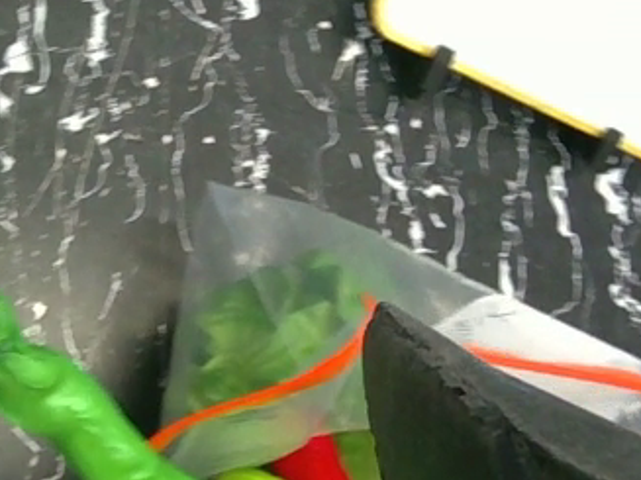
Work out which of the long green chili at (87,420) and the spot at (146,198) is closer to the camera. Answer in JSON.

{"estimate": "long green chili at (87,420)"}

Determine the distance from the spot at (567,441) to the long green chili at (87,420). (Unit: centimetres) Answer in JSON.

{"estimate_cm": 15.0}

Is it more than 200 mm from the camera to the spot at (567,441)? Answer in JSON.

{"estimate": false}

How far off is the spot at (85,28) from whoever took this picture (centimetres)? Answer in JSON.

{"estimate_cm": 48.0}

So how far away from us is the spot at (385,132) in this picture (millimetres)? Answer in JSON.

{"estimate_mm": 573}

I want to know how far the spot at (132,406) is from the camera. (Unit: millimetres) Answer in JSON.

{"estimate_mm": 446}

